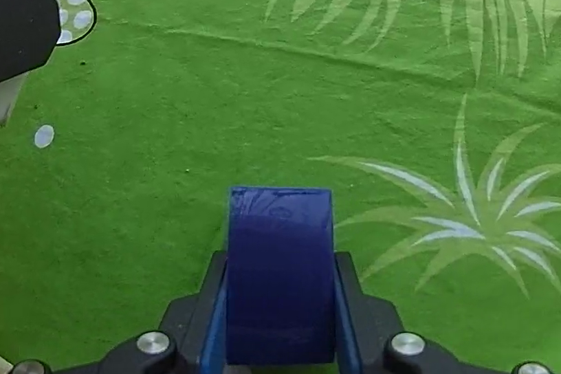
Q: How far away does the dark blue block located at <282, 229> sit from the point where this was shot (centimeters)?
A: 10.8
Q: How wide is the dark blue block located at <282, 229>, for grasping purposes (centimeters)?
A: 2.7
